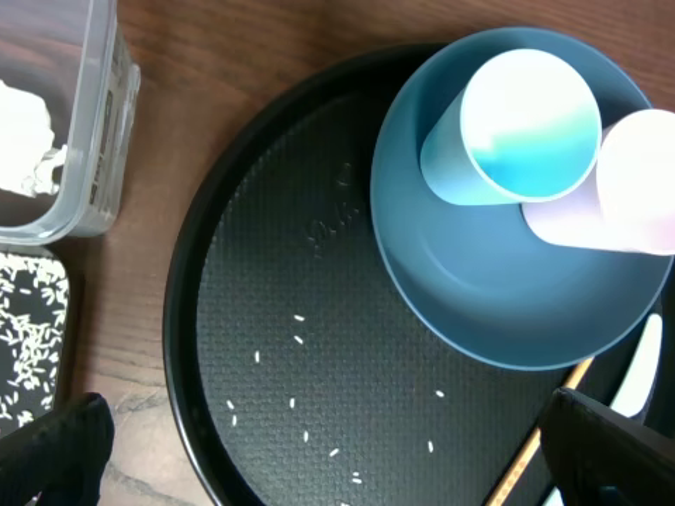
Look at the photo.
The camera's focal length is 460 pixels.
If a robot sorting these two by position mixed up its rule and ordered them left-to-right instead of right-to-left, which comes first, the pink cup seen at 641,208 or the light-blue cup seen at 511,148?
The light-blue cup
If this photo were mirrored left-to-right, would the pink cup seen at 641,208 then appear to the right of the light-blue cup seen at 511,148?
No
